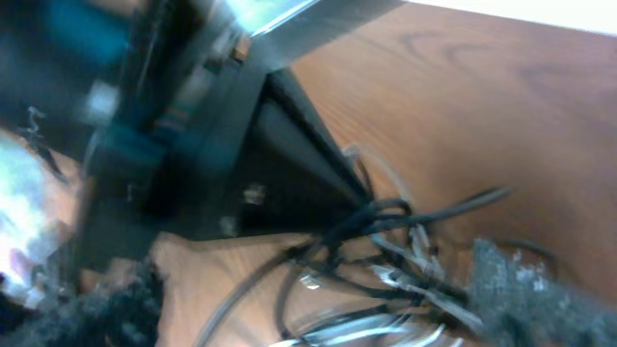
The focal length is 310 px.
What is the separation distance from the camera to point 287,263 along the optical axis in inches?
13.87

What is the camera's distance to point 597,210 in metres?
0.264

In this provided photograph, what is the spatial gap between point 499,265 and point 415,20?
0.549 m

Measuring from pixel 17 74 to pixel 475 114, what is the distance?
0.404 metres

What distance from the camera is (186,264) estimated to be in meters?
0.408

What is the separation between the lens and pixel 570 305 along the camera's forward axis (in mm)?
62

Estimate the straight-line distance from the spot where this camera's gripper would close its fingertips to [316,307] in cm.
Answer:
23.7

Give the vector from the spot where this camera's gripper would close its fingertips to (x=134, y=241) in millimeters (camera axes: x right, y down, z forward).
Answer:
(-53, -13, 2)

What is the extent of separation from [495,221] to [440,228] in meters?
0.049

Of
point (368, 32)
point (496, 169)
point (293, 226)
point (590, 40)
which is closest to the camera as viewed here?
point (293, 226)

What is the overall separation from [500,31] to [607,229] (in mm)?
308

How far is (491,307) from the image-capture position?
76mm

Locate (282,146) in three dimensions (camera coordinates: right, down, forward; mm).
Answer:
(-7, -8, 99)

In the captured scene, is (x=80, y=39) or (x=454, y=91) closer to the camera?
(x=80, y=39)

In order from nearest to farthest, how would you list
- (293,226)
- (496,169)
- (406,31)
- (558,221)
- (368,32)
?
(293,226), (558,221), (496,169), (406,31), (368,32)

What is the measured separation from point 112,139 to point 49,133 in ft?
0.076

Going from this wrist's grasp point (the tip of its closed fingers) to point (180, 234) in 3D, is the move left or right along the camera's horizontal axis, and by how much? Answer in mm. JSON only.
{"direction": "left", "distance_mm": 44}

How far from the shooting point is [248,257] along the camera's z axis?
37.7 centimetres

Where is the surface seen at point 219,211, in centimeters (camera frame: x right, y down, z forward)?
(-3.0, 1.4, 10.7)

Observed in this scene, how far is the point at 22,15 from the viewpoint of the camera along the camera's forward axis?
0.268ft

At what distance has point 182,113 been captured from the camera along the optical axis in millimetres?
85

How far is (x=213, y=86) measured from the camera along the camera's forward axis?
9.3cm

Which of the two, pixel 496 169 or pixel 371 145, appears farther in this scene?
pixel 371 145

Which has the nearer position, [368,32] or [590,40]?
[590,40]

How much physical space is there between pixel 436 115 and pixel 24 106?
0.396 metres

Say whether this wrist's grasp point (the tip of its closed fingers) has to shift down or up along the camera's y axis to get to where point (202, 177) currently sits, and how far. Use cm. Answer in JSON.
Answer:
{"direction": "up", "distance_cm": 3.3}

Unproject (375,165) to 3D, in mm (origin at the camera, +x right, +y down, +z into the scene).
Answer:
(86, -8, 384)
